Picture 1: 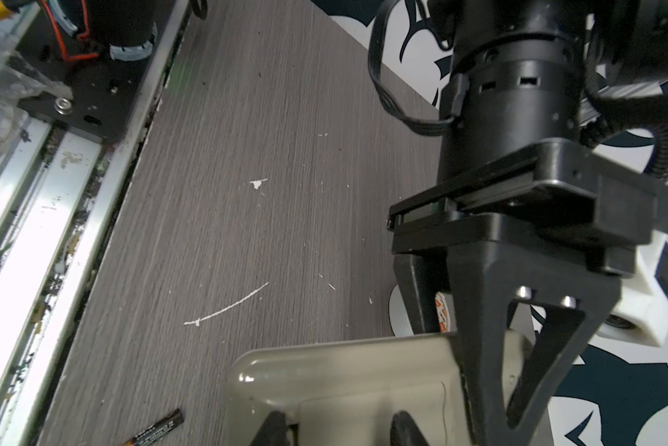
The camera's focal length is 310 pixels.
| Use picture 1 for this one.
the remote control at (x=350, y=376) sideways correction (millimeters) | 4 to the right |
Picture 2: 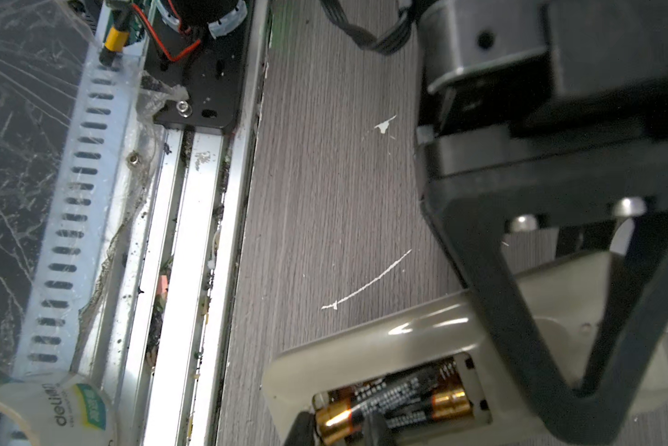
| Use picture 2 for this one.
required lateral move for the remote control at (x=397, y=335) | right |
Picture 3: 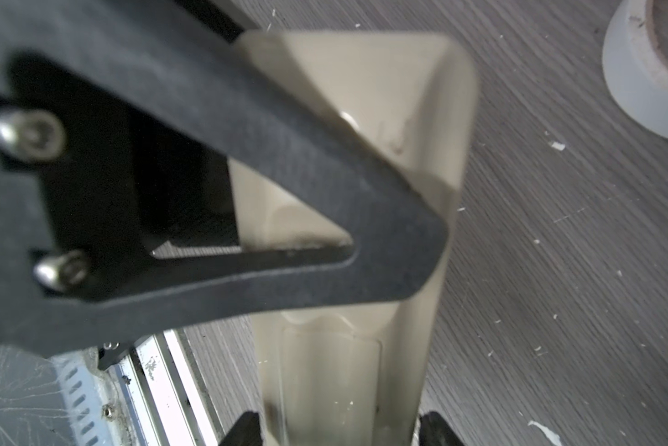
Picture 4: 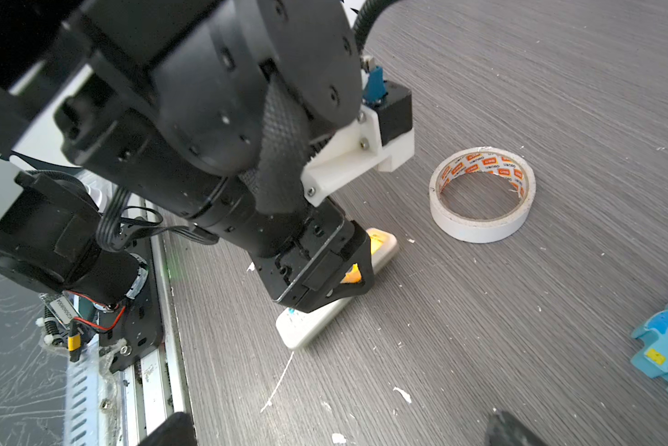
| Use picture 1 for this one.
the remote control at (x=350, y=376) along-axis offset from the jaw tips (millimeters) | 14 |
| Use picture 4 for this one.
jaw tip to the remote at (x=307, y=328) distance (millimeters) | 187 |
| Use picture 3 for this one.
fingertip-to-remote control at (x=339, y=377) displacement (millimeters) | 1 to the right, 29 up, 8 back |
